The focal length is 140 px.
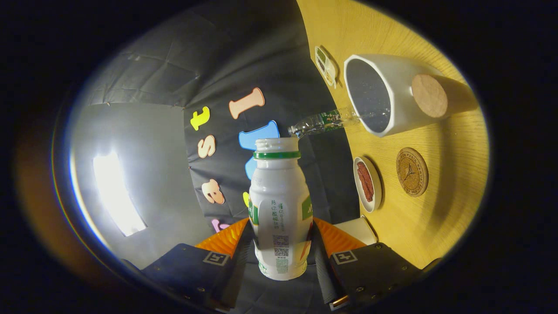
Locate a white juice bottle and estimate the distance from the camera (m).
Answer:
(279, 209), 0.096 m

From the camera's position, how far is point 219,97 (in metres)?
0.93

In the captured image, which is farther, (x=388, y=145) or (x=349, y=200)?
(x=349, y=200)

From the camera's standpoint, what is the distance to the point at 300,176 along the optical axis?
0.11m

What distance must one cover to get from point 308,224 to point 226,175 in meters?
1.00

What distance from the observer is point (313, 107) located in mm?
751

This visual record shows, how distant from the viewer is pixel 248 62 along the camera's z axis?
0.75 m

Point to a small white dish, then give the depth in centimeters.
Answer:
(367, 184), 36.6 centimeters

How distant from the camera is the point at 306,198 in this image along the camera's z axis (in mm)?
105

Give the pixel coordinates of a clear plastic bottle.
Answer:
[324,122]

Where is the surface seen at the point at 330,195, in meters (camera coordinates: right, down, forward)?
(0.268, 0.215, 0.763)

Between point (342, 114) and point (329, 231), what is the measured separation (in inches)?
14.30

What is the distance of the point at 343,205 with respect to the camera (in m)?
0.74

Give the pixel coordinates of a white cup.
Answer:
(392,93)

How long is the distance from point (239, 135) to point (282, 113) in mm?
336

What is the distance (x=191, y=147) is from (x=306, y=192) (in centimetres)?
133.7

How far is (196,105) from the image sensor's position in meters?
1.01

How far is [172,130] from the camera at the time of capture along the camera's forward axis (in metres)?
1.20

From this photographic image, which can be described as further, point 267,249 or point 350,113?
point 350,113

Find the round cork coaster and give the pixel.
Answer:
(411, 171)

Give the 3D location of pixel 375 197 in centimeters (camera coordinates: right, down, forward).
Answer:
(22.5, 9.8, 28.9)

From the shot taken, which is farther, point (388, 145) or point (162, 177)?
point (162, 177)

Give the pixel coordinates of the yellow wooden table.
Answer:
(418, 227)
